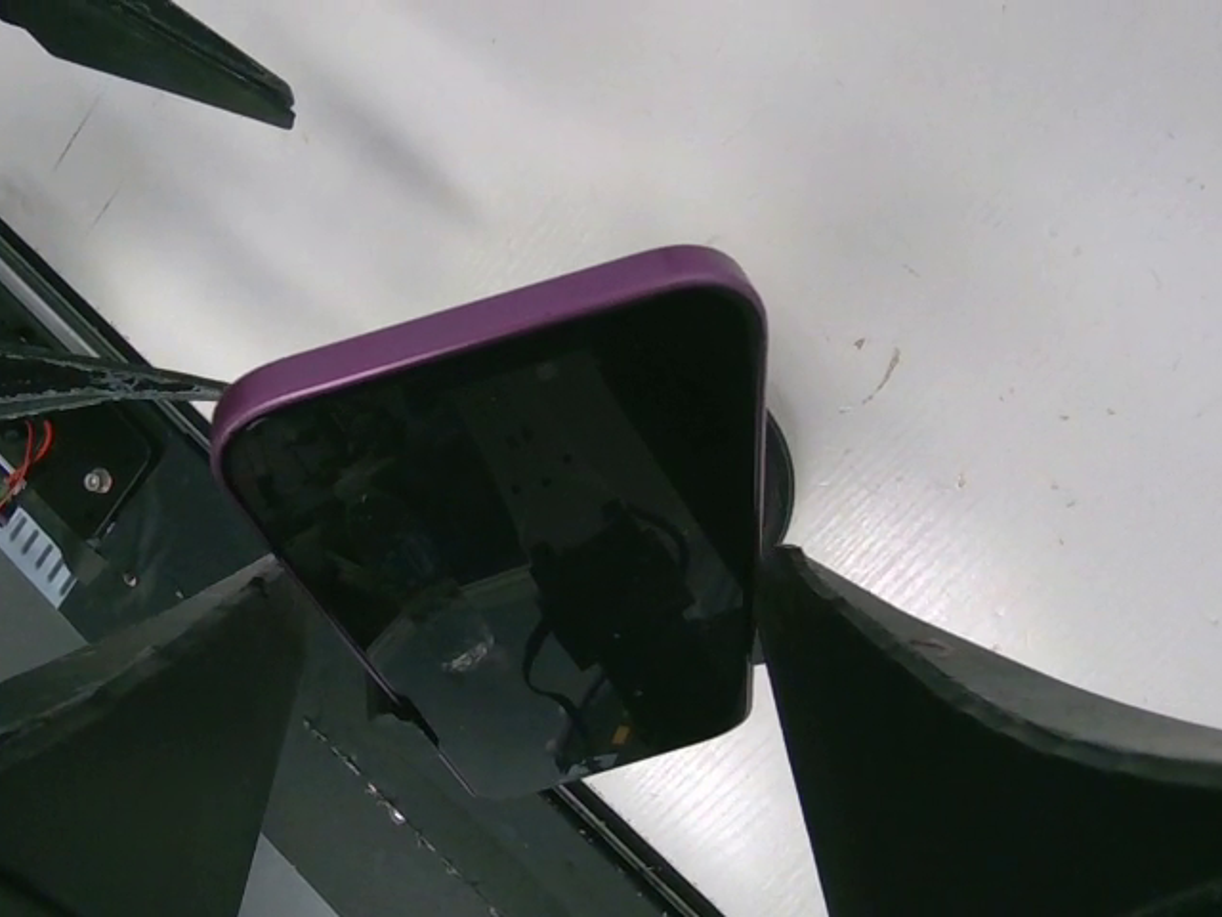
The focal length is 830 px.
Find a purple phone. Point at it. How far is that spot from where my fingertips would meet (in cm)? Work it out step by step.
Where the fingertips would meet: at (537, 564), depth ≈ 14.9 cm
Purple phone: at (491, 467), depth ≈ 11.4 cm
Forward = object depth - fingertip depth = 11.4 - 14.9 = -3.5 cm
Right of the fingertips ≈ -0.6 cm
Down from the fingertips ≈ -1.8 cm
Total distance = √(forward² + right² + down²) = √((-3.5)² + (-0.6)² + (-1.8)²) = 4.0 cm
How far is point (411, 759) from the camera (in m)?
0.405
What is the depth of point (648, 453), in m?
0.115
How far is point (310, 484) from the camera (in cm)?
11.0
